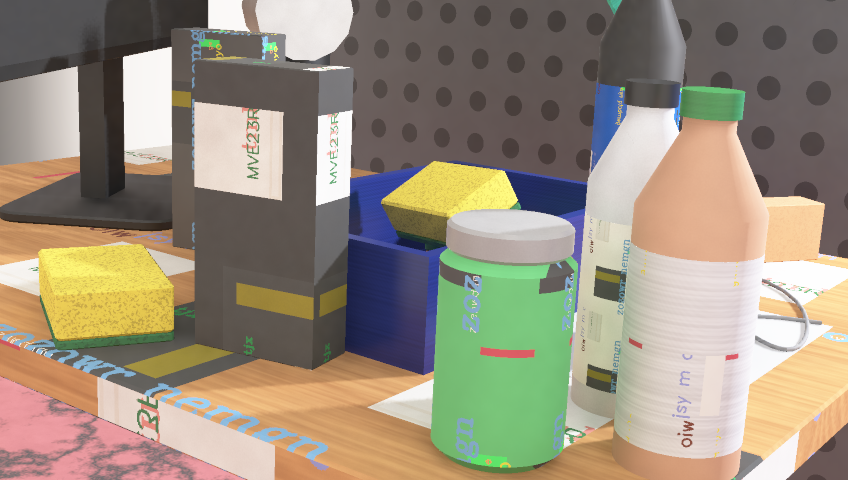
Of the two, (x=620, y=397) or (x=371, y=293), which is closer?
(x=620, y=397)

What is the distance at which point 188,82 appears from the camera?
3.077 ft

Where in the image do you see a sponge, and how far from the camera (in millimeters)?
(445, 198), 839 millimeters

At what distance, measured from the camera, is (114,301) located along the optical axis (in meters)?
0.72

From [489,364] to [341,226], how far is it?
0.615 ft

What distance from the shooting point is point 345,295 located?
0.72m

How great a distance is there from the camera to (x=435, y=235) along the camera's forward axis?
84.8 centimetres

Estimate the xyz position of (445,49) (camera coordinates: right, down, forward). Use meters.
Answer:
(0.028, -0.250, 1.492)

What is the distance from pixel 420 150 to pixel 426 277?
0.87 meters

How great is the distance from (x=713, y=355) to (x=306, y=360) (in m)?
0.26

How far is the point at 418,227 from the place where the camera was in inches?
33.96

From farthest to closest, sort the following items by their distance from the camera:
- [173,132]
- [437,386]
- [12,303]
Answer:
[173,132]
[12,303]
[437,386]

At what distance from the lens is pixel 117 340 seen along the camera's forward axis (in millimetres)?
722

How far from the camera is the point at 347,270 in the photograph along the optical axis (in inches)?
28.44

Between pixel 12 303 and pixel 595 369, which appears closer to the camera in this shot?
pixel 595 369

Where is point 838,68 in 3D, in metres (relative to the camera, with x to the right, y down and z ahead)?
(0.436, -0.180, 1.193)

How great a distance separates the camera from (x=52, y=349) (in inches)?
28.03

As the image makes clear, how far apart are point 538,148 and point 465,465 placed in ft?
2.95
